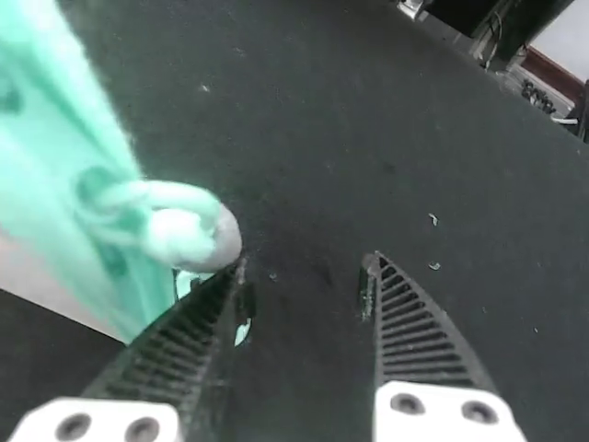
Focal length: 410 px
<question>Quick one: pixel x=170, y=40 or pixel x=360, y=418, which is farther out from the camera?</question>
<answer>pixel x=170, y=40</answer>
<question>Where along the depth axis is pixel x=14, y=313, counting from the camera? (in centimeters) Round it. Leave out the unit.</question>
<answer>20</answer>
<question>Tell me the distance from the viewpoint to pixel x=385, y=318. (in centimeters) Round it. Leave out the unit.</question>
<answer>11</answer>
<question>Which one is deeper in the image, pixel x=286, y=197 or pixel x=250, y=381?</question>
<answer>pixel x=286, y=197</answer>
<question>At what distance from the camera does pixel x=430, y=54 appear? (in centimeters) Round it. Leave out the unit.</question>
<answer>36</answer>
